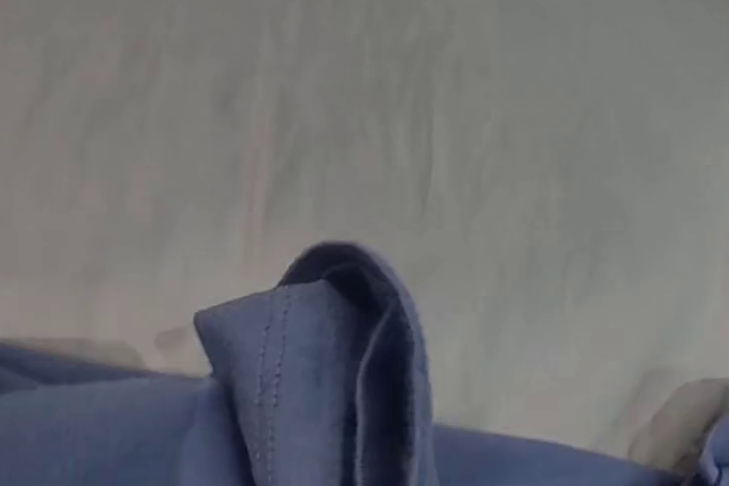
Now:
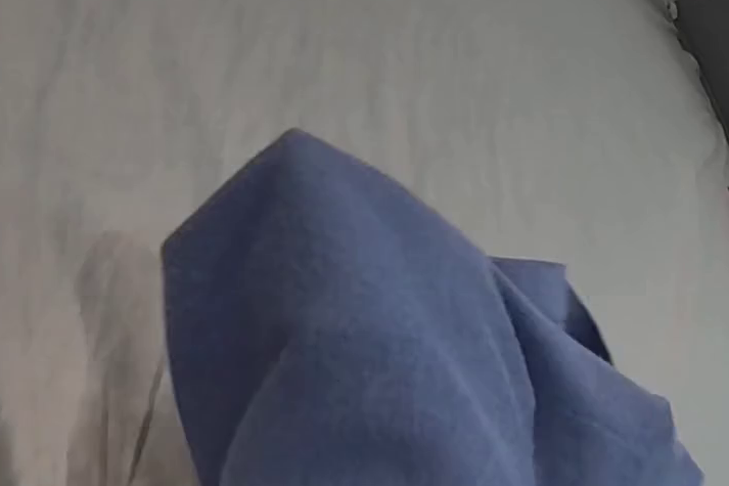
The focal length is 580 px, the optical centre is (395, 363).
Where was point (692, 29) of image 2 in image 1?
out of view
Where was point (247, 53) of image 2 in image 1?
[60, 88]
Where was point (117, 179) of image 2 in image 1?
out of view
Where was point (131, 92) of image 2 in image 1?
out of view
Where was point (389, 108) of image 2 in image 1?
[260, 100]
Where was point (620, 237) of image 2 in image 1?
[645, 193]
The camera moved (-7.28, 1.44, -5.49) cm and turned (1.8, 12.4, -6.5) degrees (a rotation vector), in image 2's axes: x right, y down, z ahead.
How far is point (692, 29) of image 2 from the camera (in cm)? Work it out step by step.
In image 1: out of view, so can't triangulate
Estimated depth ≈ 115.8 cm
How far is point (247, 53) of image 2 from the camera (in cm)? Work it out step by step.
In image 1: (60, 88)
Lens distortion: too large to triangulate
Estimated depth ≈ 18.2 cm
